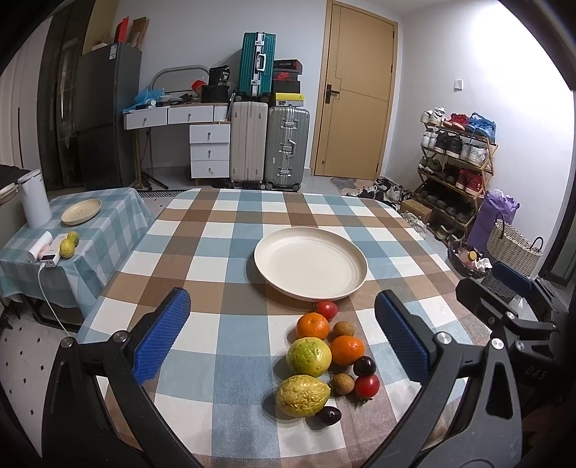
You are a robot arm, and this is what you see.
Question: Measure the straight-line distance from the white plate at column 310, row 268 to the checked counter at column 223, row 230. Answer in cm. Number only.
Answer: 24.1

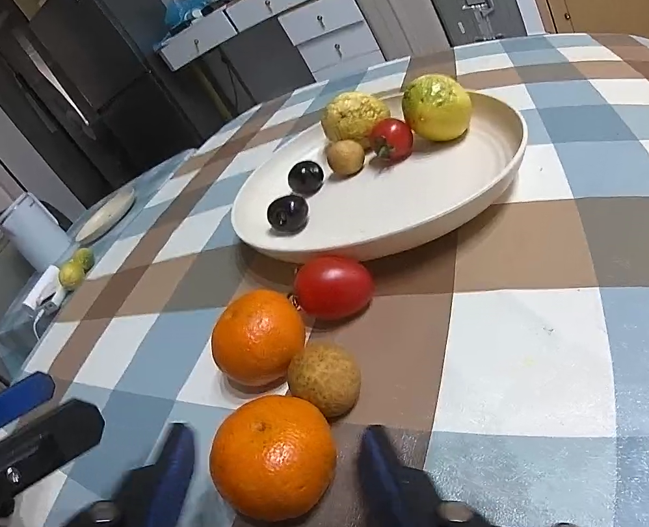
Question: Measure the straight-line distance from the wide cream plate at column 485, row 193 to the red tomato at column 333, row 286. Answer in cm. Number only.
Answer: 8.6

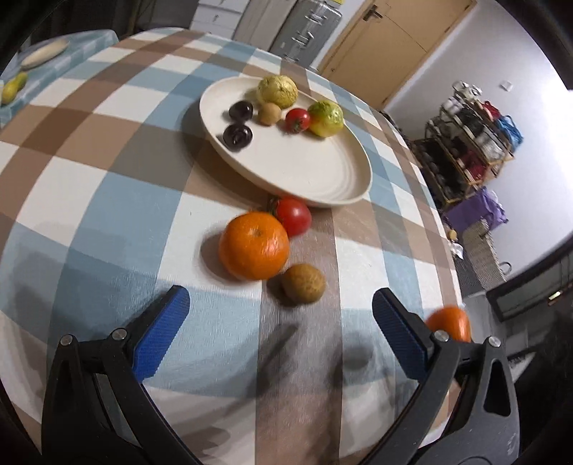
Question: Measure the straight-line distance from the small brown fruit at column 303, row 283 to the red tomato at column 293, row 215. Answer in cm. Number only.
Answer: 5.4

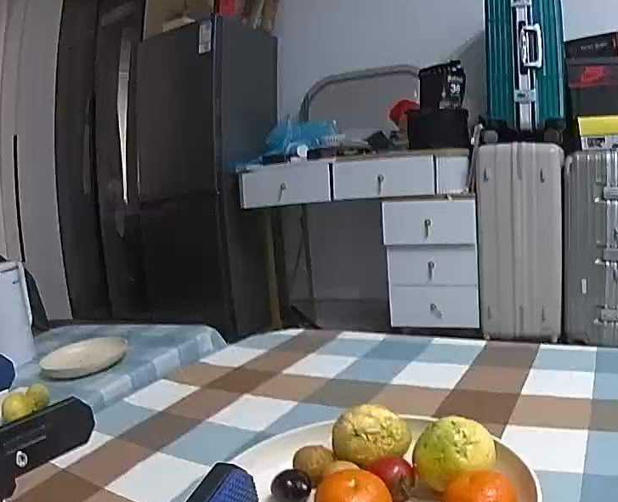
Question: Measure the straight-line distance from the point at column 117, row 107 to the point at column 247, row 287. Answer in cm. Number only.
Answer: 142.0

